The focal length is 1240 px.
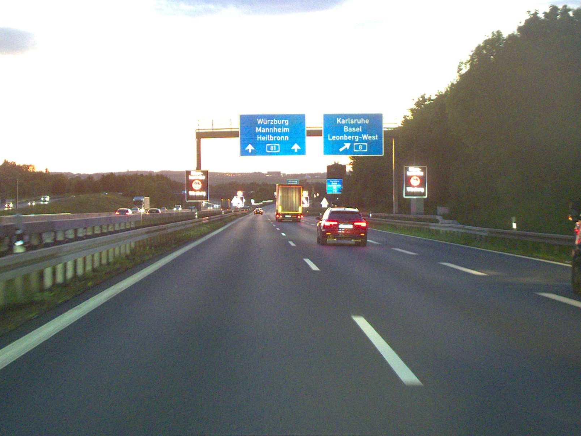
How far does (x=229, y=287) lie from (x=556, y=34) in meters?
60.3

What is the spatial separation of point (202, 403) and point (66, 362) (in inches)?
94.6

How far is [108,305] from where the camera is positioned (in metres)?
17.6

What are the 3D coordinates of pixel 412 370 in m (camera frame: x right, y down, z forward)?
(1.11, 1.37, 11.32)

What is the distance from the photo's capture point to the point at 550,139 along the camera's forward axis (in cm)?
6993

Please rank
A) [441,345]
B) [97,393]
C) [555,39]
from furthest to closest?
1. [555,39]
2. [441,345]
3. [97,393]

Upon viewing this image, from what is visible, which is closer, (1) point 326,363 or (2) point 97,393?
(2) point 97,393

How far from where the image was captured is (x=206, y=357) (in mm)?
11868

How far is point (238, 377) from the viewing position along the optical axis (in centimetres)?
1081

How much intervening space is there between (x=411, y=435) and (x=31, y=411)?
2.74 metres

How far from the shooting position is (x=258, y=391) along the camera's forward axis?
9979mm

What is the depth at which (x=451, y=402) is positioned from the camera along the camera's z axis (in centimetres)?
951

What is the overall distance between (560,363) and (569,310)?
6.47m

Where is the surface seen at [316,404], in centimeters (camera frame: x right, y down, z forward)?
(19, 138, 928)

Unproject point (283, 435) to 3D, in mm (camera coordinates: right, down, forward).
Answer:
(-46, 1395, 8035)

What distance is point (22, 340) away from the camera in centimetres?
1320

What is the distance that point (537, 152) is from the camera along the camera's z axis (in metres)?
75.8

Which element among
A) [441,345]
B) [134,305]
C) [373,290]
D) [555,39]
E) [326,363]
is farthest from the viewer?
[555,39]

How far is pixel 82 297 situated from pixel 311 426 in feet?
38.1

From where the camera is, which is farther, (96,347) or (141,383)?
(96,347)

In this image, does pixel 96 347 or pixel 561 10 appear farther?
pixel 561 10

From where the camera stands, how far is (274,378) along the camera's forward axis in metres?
10.6

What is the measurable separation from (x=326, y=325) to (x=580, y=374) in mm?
4450
